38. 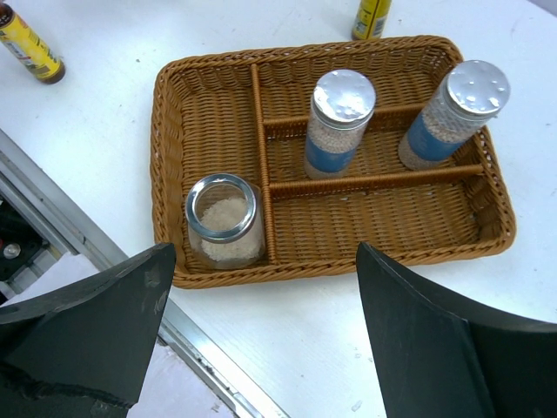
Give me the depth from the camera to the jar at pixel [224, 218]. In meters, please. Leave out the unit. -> 0.332
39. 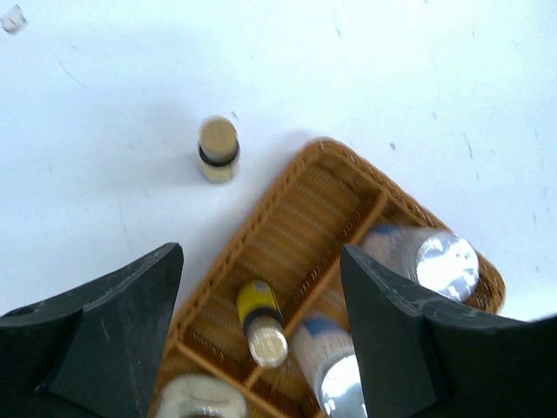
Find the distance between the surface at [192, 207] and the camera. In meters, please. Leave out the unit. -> 0.405
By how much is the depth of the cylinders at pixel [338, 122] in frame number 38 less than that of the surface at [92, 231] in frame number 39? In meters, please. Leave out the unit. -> 0.082
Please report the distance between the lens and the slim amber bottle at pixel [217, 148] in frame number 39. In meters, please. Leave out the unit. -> 0.262
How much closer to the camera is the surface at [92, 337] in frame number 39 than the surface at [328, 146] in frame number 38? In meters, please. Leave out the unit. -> 0.270
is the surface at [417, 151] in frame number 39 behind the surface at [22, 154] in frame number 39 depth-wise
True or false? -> true
